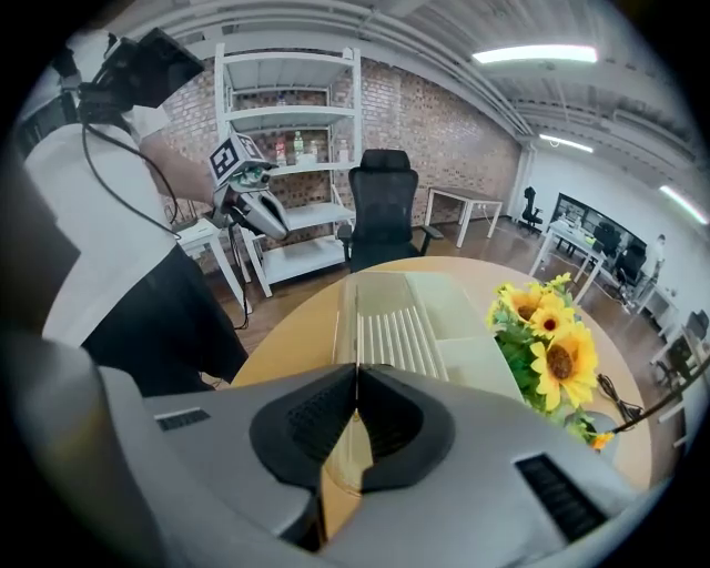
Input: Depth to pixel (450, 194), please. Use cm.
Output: 201.3
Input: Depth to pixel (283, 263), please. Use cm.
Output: 162.5
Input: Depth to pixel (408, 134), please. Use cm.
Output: 176.8
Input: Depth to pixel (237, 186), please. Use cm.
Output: 21.5
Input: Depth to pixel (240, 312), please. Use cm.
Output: 133.0
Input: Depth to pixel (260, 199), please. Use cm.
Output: 26.3
